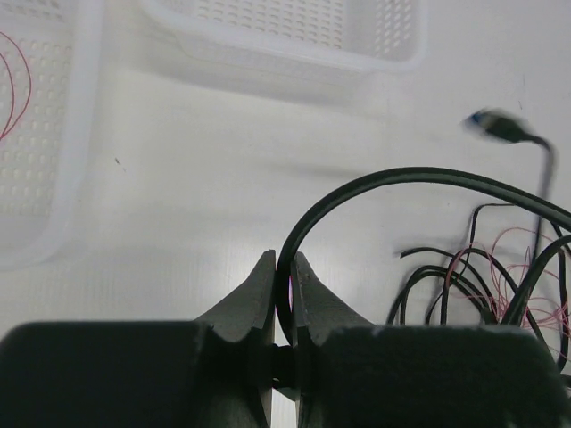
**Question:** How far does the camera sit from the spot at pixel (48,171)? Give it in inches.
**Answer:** 12.9 inches

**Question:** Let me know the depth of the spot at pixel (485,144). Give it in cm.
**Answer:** 45.7 centimeters

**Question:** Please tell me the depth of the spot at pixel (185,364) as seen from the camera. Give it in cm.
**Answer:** 3.2 centimeters

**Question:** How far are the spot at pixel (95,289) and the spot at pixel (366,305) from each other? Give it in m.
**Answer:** 0.279 meters

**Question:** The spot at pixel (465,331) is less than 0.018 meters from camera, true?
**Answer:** no

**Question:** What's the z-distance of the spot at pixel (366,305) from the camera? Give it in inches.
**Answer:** 15.3 inches

